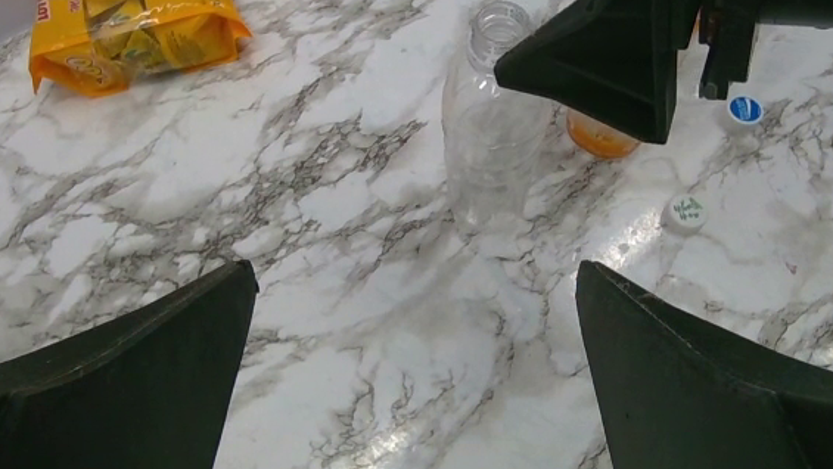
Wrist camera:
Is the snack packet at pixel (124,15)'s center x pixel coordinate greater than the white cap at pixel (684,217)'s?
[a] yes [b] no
b
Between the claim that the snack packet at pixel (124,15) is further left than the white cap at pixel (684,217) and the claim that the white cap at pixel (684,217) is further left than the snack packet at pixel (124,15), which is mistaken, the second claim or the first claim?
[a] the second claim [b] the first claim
a
